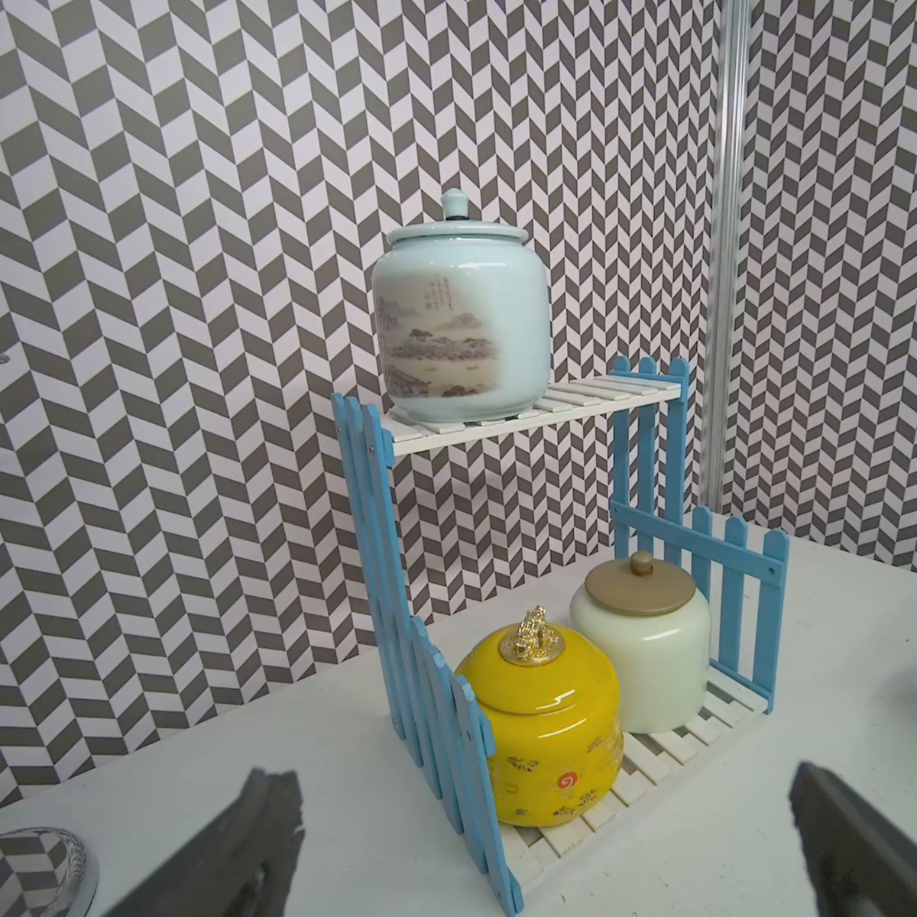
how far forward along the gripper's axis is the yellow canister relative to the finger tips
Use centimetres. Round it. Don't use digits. twenty centimetres
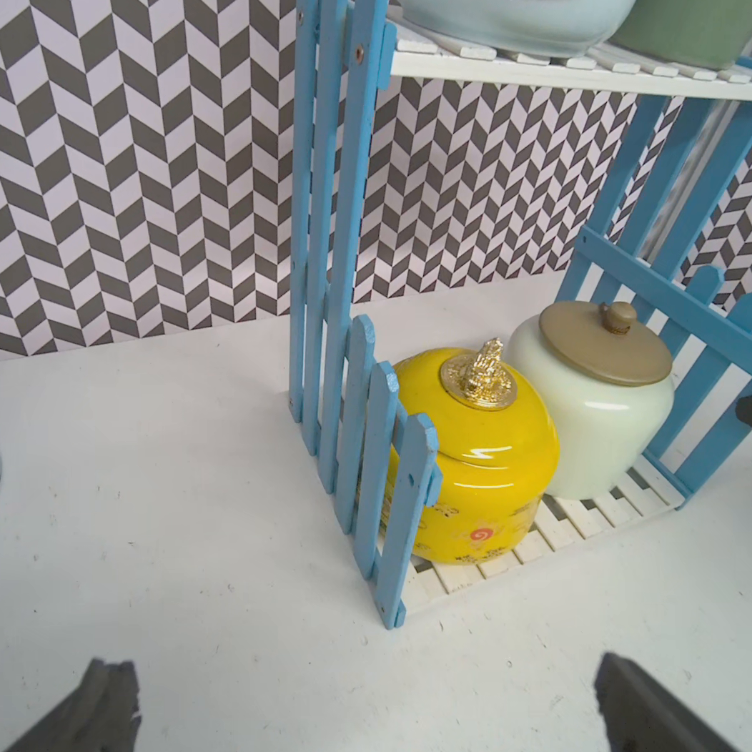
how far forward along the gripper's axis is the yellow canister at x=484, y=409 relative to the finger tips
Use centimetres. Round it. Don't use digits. twenty centimetres
